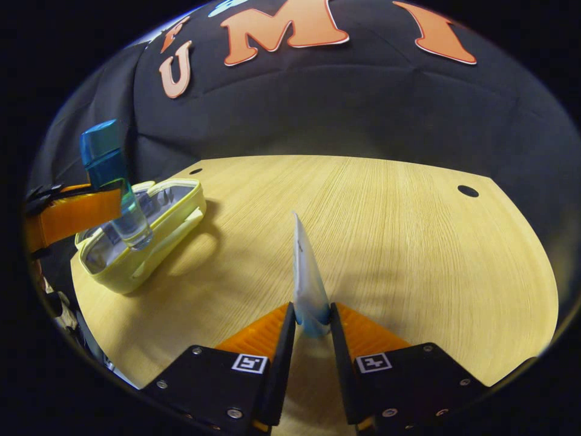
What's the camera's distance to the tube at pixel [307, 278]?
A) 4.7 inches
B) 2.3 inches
A
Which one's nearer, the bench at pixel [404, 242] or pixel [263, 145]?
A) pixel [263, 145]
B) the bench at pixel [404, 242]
B
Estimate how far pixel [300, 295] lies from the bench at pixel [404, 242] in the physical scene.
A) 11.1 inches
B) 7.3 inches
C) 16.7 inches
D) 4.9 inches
B
